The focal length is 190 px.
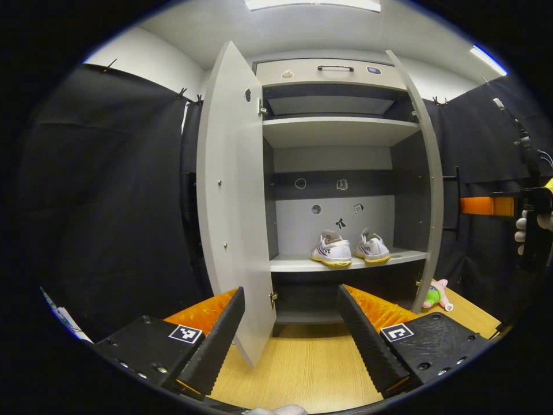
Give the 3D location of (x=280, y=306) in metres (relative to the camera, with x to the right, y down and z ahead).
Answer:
(0.005, 0.436, 0.619)

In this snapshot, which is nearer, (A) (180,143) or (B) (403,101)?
(B) (403,101)

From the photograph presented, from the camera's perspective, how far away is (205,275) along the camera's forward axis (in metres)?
1.088

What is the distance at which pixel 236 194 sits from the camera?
0.296 meters

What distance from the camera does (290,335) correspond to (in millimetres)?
570

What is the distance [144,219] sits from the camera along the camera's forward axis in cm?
76.5

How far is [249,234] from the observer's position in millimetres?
351

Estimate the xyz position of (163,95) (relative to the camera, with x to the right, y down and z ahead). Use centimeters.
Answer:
(-70.4, -75.0, 74.6)

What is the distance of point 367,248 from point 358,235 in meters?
0.263

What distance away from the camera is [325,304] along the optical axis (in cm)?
60.9

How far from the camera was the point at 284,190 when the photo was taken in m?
0.712

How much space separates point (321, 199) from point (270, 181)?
21.4 centimetres

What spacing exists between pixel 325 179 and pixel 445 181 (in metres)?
0.776

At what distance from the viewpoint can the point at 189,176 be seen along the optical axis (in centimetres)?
101.7

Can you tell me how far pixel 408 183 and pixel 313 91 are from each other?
0.473 m

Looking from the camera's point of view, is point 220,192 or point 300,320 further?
point 300,320

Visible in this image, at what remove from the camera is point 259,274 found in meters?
0.385

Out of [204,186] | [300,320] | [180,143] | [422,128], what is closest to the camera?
[204,186]

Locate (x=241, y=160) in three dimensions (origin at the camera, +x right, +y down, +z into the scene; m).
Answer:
(-0.064, -0.095, 0.318)

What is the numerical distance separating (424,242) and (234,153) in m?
0.589

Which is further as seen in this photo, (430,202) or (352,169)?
(352,169)

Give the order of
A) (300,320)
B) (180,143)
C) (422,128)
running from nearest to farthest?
(422,128), (300,320), (180,143)

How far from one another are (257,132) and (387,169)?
0.554 m
